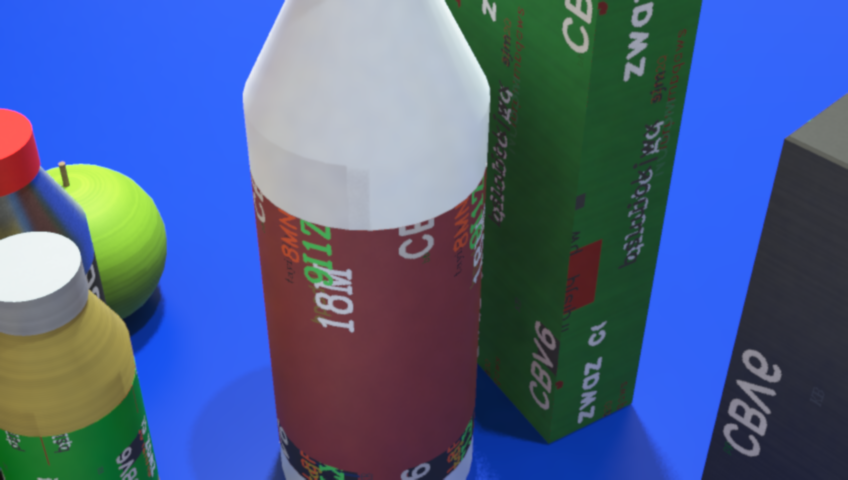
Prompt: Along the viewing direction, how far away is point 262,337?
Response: 47.7 centimeters

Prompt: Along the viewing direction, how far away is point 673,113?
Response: 36.3 centimeters

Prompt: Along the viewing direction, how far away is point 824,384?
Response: 31.5 centimeters

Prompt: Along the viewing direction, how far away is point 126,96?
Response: 60.9 centimeters

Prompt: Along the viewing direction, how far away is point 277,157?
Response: 31.7 centimeters

